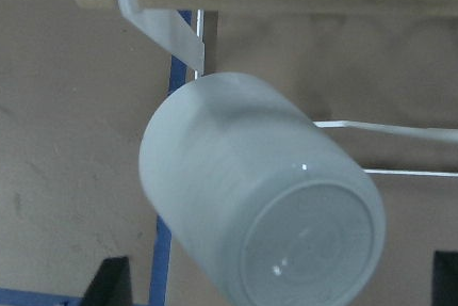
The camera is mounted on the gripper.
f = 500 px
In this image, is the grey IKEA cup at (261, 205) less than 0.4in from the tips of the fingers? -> No
